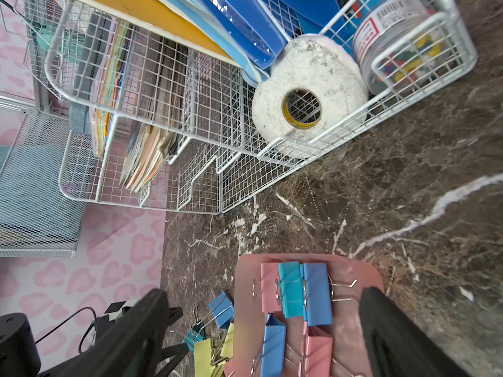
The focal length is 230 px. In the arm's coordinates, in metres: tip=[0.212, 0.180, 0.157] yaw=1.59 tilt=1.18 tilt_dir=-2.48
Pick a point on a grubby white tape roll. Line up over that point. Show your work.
Grubby white tape roll: at (315, 89)
Going straight down, the gripper lands at: (427, 287)
Gap right in the image: about -0.030 m
Gap up in the image: about 0.155 m
Image right, in the arm's axes = (cos(yaw), sin(yaw)) = (cos(1.59), sin(1.59)) = (-0.019, 1.000)
Image up, in the arm's axes = (-sin(yaw), cos(yaw)) = (-1.000, -0.019)
Move = gap right * image right + gap up * image up = -0.030 * (-0.019, 1.000) + 0.155 * (-1.000, -0.019) = (-0.154, -0.033) m
New position = tip + move = (0.212, 0.180) + (-0.154, -0.033) = (0.058, 0.147) m
Length of the move = sqrt((-0.154)^2 + (-0.033)^2) = 0.157 m
Lined up to begin with (within 0.02 m)? 0.157 >= 0.02, so no
